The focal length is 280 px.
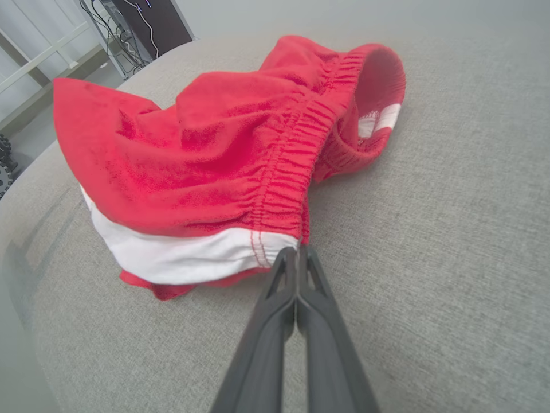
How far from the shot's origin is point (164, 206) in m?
0.135

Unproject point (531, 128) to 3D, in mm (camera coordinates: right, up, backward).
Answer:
(145, 45, -151)

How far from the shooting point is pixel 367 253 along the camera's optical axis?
0.457ft

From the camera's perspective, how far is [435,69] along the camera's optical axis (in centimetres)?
21.9

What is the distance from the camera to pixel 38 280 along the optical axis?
0.853ft

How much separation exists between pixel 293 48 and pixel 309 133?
0.071 m

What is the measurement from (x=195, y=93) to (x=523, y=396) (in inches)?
7.59

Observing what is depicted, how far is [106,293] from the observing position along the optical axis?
20.8 centimetres

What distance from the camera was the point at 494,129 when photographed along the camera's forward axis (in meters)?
0.159

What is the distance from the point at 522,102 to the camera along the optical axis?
0.165 m

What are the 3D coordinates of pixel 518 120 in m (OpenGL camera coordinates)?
(0.142, 0.051, -0.158)

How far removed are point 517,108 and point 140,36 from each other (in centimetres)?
176.2

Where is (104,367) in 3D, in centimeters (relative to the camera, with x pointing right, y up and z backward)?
(-10.8, -10.2, -17.4)

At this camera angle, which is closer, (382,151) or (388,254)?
(388,254)

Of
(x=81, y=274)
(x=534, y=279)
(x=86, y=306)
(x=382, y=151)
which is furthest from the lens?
(x=81, y=274)

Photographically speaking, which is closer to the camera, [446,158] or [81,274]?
[446,158]

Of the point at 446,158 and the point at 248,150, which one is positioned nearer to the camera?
the point at 248,150

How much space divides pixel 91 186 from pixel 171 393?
0.383 ft

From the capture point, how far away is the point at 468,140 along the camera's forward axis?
0.161 meters

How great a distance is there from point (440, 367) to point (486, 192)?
0.292ft

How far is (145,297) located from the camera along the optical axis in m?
0.189

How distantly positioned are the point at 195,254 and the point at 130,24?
176.1cm

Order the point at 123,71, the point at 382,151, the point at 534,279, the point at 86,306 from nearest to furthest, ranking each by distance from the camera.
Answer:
the point at 534,279
the point at 382,151
the point at 86,306
the point at 123,71
